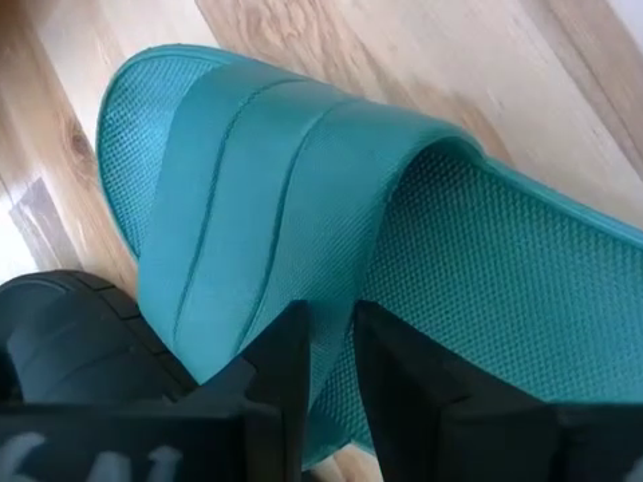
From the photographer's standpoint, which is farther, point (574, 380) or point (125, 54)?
point (125, 54)

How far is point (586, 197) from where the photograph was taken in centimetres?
13.3

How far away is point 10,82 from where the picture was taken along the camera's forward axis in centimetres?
22.9

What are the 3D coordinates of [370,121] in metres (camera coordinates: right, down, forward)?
(0.012, -0.029, 0.108)

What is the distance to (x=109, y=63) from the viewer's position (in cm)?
20.0

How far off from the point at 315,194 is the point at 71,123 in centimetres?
17.2

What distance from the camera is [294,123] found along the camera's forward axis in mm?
113

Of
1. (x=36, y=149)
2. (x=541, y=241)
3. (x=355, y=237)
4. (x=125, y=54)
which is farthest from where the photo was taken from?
(x=36, y=149)

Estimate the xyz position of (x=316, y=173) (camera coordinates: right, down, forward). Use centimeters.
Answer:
(-0.1, -1.7, 10.8)

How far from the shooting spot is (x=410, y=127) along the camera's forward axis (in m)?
0.105

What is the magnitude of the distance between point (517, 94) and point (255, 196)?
87mm

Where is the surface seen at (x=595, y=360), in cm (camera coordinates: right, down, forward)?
(7.9, 3.5, 13.0)

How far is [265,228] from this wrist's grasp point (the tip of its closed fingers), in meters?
0.031

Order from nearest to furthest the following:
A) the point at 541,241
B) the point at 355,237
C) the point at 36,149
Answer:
the point at 355,237 → the point at 541,241 → the point at 36,149

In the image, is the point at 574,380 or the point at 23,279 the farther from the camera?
the point at 23,279

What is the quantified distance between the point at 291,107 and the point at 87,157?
0.479 feet

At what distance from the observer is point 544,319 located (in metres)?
0.132

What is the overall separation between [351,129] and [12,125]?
0.733 feet

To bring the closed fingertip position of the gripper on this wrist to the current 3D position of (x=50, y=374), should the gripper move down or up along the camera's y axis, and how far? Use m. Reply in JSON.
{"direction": "down", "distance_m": 0.035}

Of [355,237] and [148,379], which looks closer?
[355,237]

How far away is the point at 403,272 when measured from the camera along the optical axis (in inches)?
5.44

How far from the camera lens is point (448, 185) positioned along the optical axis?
0.132m

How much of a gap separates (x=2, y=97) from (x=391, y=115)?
0.239m

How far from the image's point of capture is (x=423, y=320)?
139 mm

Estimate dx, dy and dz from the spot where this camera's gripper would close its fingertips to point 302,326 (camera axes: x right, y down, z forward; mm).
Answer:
(-7, -3, -22)

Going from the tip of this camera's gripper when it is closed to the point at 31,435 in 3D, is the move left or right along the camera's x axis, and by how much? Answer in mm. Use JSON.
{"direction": "left", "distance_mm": 26}

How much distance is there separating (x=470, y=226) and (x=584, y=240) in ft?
0.101
